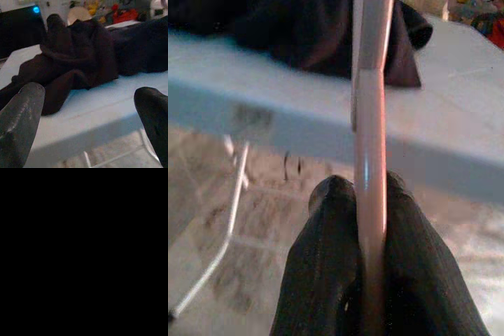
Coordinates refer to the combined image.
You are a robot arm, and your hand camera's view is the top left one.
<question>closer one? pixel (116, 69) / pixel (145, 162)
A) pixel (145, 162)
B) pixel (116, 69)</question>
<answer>B</answer>
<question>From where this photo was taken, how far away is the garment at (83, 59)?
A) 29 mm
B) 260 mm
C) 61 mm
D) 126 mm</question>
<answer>B</answer>
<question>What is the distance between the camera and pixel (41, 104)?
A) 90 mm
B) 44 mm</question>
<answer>A</answer>
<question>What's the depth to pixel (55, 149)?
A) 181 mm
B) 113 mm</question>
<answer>A</answer>
